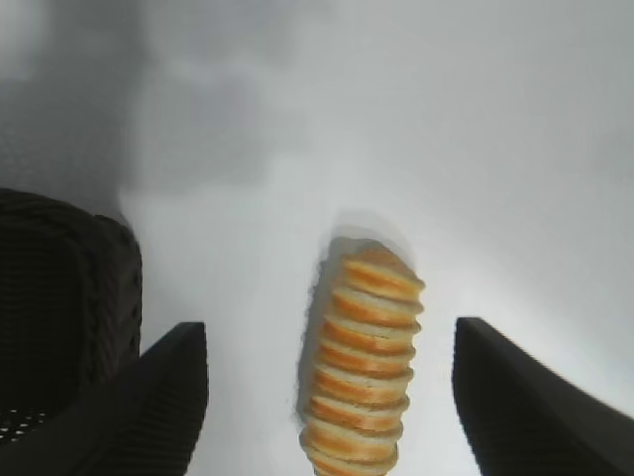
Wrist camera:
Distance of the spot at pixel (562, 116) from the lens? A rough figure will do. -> Depth: 0.34 meters.
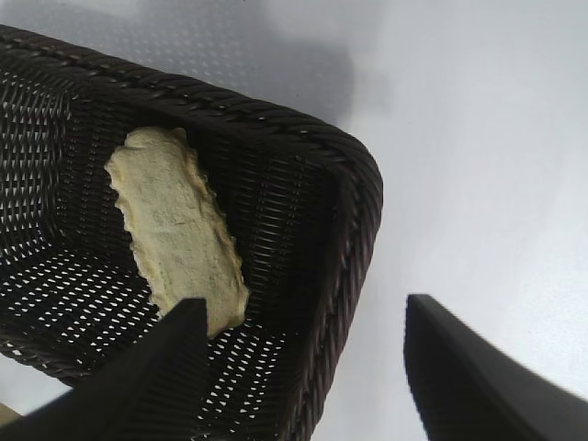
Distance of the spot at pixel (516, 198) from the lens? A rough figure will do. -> Depth: 0.31 meters.
